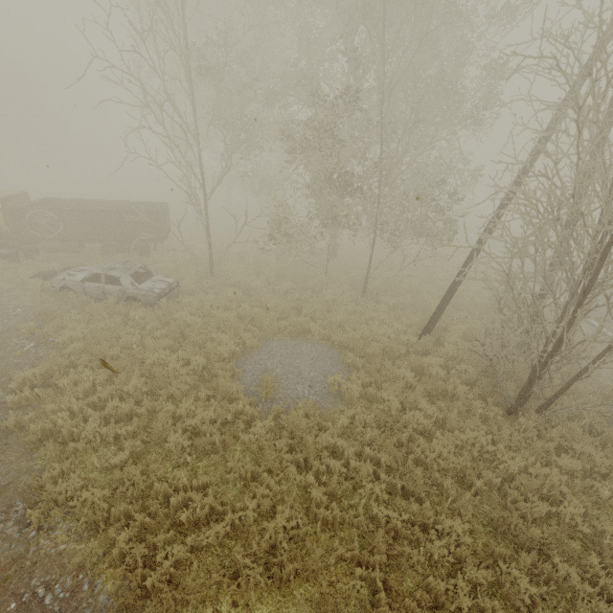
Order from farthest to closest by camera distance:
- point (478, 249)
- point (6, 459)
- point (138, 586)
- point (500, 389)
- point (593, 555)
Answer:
1. point (478, 249)
2. point (500, 389)
3. point (6, 459)
4. point (593, 555)
5. point (138, 586)

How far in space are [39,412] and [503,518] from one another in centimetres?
999

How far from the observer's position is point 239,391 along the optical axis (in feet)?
25.3

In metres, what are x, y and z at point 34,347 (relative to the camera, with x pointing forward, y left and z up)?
(9.08, 8.07, -1.21)

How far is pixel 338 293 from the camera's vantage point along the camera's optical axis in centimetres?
1370

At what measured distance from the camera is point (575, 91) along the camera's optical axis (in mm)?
4457

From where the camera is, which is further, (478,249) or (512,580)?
(478,249)

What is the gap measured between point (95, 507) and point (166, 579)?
1.67 metres

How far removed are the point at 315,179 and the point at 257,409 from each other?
8946 mm

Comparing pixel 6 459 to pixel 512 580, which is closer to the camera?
pixel 512 580

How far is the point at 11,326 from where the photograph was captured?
32.6ft

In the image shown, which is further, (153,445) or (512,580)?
(153,445)

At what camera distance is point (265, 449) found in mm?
6070

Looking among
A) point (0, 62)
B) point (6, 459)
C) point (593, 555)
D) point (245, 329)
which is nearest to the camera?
point (593, 555)

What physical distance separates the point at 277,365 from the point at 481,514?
588 centimetres

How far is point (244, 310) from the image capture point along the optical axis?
11117mm

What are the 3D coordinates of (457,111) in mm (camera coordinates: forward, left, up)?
(14469, -7121, 9201)

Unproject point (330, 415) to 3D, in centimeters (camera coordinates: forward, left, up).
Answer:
(771, -61, -274)

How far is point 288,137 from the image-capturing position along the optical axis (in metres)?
11.3

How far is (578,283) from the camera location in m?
6.68

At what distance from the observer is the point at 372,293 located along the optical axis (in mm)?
13594
